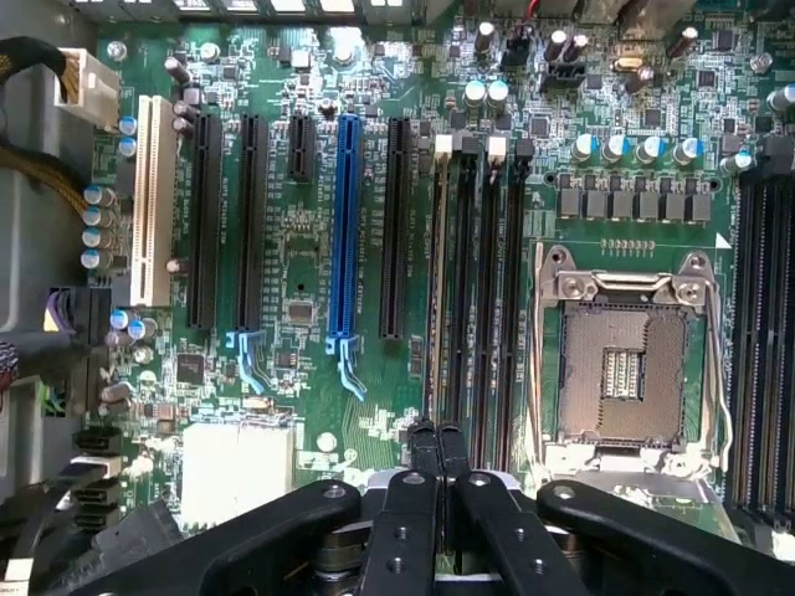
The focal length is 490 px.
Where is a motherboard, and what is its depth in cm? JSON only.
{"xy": [298, 261], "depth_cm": 21.0}
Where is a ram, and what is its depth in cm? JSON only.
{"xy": [435, 287], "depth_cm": 20.4}
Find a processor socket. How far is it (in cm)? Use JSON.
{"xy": [621, 361], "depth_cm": 20.0}
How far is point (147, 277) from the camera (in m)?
0.198
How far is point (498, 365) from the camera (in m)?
0.202
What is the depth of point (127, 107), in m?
0.213
